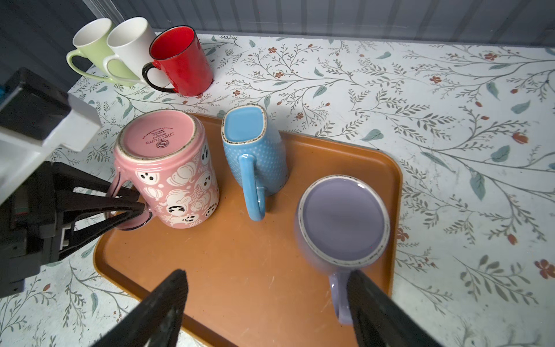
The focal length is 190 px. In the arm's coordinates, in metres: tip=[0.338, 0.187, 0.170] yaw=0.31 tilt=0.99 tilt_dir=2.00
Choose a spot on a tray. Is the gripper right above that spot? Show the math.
Tray: at (240, 255)
Where the gripper would land: (288, 282)
Offset right in the picture ≈ -0.061 m
Offset up in the picture ≈ 0.030 m
Picture right, in the arm's axes = (cos(yaw), sin(yaw)) = (cos(0.31), sin(0.31)) = (0.952, 0.305)
Picture up, in the arm's axes = (-sin(yaw), cos(yaw)) = (-0.305, 0.952)
Move = offset right × picture right + offset up × picture up = -0.061 × (0.952, 0.305) + 0.030 × (-0.305, 0.952) = (-0.067, 0.010) m
Target = tip + move = (0.338, 0.187) + (-0.067, 0.010) = (0.271, 0.197) m
Length of the move = √((-0.067)² + 0.010²) = 0.068 m
Lined up (within 0.02 m)? 0.068 ≥ 0.02, so no
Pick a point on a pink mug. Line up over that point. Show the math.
Pink mug: at (177, 180)
Where the gripper would land: (288, 282)
Offset right in the picture ≈ -0.101 m
Offset up in the picture ≈ 0.087 m
Picture right, in the arm's axes = (cos(yaw), sin(yaw)) = (cos(0.31), sin(0.31)) = (0.952, 0.305)
Picture up, in the arm's axes = (-sin(yaw), cos(yaw)) = (-0.305, 0.952)
Move = offset right × picture right + offset up × picture up = -0.101 × (0.952, 0.305) + 0.087 × (-0.305, 0.952) = (-0.123, 0.052) m
Target = tip + move = (0.338, 0.187) + (-0.123, 0.052) = (0.215, 0.239) m
Length of the move = √((-0.123)² + 0.052²) = 0.134 m
Lined up before moving (within 0.02 m)? 0.134 ≥ 0.02, so no
